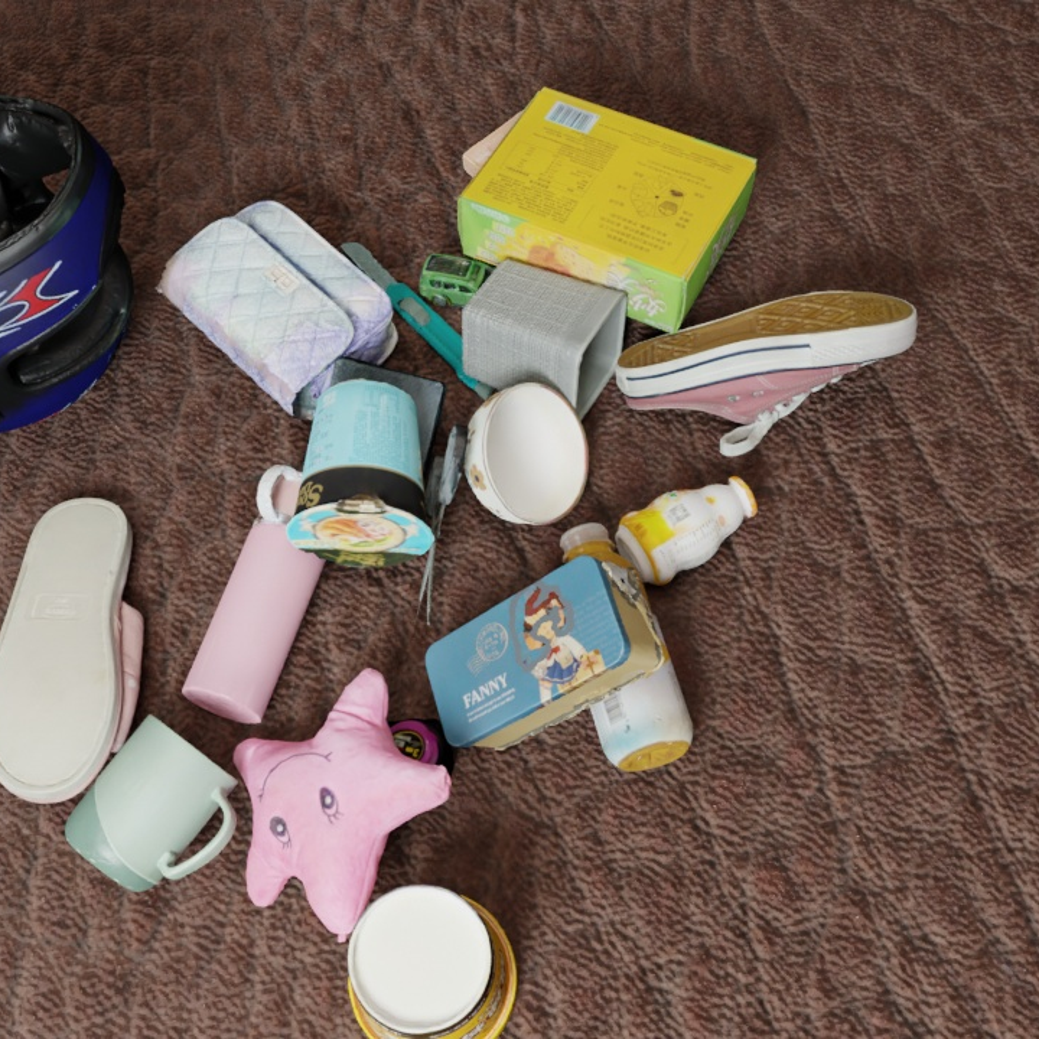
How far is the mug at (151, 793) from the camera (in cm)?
96.2
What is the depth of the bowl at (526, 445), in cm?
107.0
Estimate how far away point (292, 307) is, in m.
1.123
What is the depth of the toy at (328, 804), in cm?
93.8
